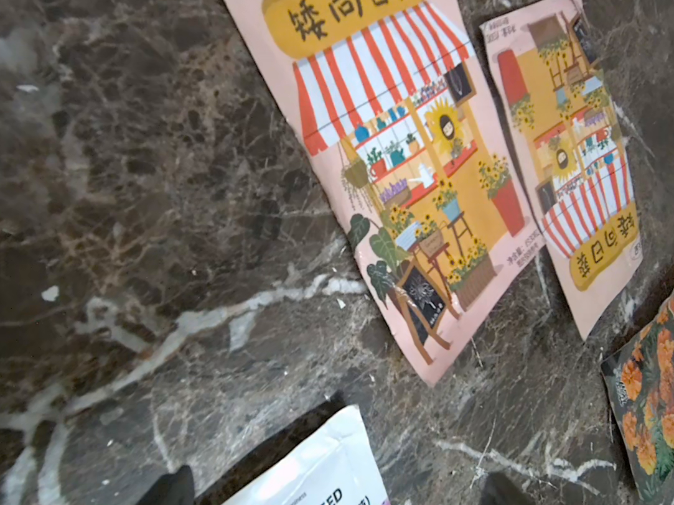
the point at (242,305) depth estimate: 14.2 centimeters.
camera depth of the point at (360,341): 16.8 centimeters.
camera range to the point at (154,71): 12.9 centimeters.
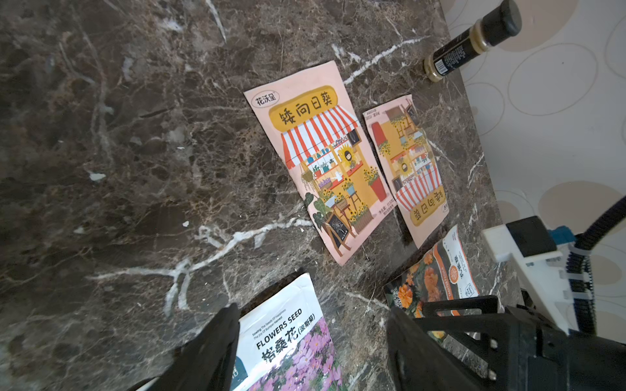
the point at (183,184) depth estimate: 15.9 centimeters.
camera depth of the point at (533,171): 42.9 centimeters.
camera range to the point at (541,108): 39.4 centimeters.
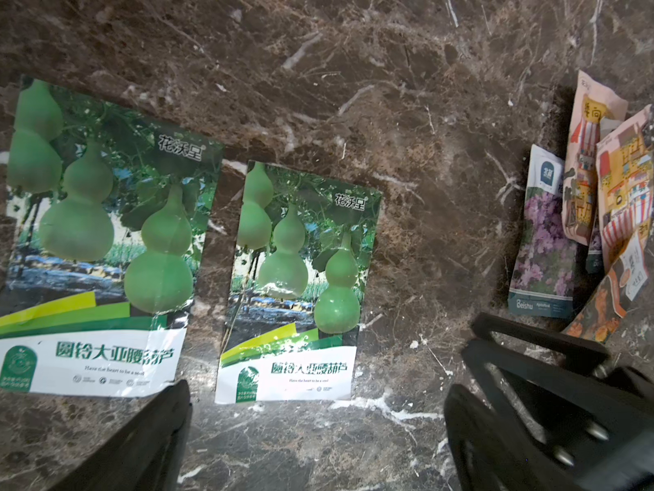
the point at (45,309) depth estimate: 16.0 centimeters.
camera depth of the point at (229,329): 20.8 centimeters.
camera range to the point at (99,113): 16.4 centimeters.
